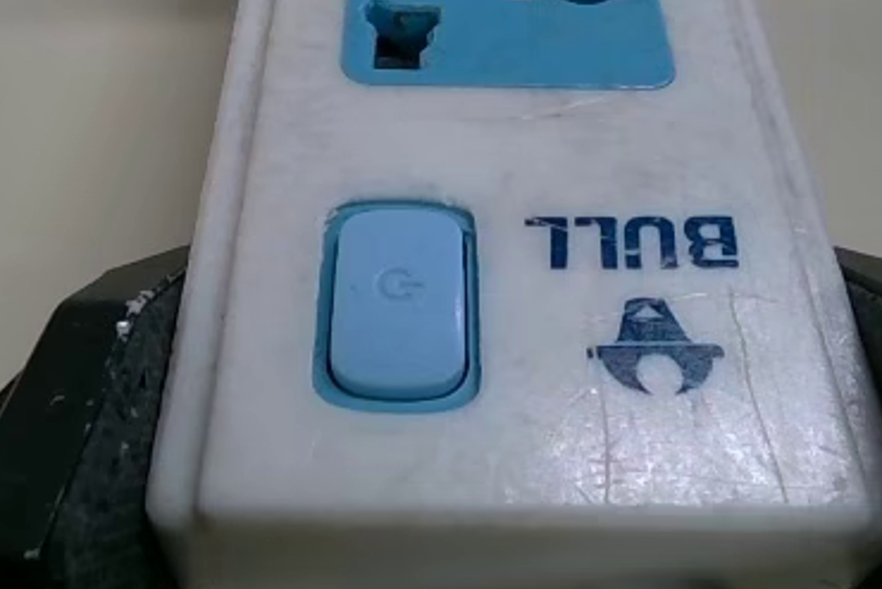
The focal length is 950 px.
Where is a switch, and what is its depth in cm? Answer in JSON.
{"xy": [399, 263], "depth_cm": 7.7}
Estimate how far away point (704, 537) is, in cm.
6.7
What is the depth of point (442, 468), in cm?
6.8
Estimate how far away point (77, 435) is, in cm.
6.3
